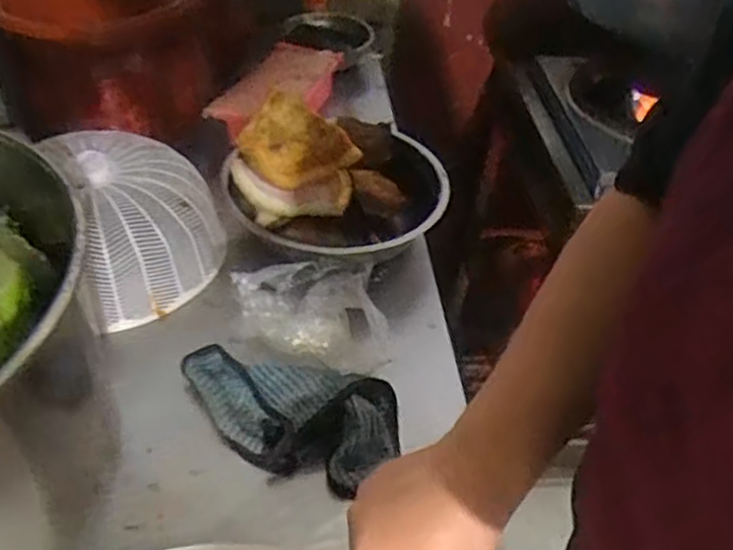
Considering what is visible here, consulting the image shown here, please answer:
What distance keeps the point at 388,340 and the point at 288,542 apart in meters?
0.241

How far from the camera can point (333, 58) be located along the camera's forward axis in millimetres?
997

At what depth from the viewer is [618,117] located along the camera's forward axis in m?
1.051

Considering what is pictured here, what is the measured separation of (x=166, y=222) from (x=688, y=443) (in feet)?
1.836

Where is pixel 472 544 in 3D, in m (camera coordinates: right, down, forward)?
(0.059, 0.149, 0.389)

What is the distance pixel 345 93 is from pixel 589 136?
0.377 metres

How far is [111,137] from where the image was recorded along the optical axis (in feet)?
2.444

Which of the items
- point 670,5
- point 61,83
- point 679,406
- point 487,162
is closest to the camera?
point 679,406

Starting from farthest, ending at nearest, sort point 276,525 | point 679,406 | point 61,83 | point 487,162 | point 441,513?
point 487,162 → point 61,83 → point 276,525 → point 441,513 → point 679,406

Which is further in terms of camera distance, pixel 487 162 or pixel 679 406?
pixel 487 162

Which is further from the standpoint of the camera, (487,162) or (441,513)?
(487,162)

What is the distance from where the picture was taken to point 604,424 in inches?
9.63

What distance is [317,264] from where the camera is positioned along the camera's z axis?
66.5cm

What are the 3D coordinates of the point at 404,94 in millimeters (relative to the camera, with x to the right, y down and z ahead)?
(68, -323, 1240)

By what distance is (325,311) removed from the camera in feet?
2.181

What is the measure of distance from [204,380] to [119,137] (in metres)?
0.302

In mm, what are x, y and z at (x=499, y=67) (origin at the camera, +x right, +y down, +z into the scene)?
(241, -377, 1263)

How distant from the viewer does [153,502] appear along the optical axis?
1.820ft

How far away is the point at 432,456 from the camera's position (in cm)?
41.4

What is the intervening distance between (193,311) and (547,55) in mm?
764

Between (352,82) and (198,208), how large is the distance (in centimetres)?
46.1

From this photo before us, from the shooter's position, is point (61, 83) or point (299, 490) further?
point (61, 83)

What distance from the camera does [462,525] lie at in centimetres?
38.8
